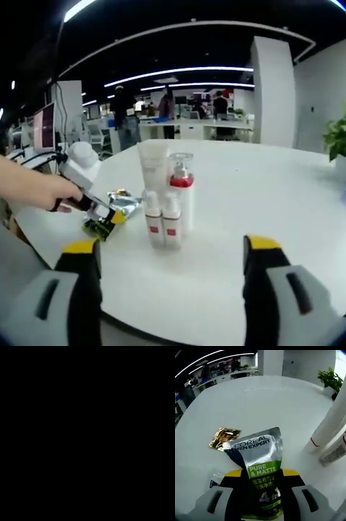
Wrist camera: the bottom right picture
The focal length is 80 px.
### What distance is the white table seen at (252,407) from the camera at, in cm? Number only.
24.2

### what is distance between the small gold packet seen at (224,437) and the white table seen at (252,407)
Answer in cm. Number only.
13.9

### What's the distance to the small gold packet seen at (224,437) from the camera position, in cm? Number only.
16.7

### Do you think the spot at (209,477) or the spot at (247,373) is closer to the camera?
spot at (209,477)

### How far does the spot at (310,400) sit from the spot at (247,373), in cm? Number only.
290.9

